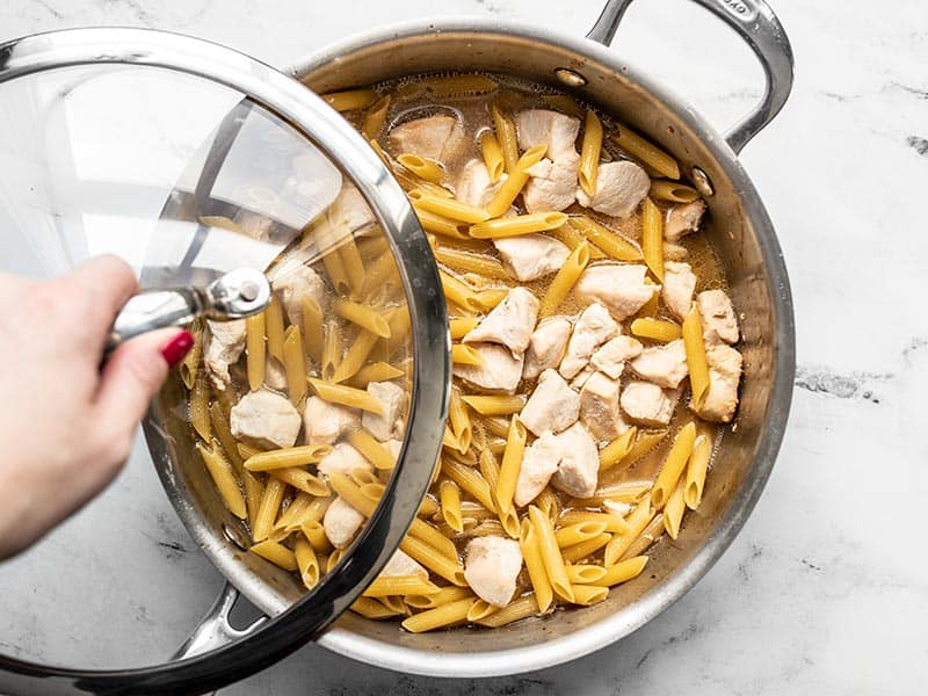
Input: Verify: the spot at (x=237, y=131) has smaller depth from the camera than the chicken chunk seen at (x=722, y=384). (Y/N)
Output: Y.
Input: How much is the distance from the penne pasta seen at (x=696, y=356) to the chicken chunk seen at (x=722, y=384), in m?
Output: About 0.018 meters.
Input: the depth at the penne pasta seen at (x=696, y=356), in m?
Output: About 0.697 meters.
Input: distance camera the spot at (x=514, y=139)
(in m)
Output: About 0.715 meters.
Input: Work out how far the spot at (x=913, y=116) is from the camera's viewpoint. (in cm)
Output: About 73.9 centimeters.
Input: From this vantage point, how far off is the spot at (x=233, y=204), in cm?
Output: About 58.7 centimeters.
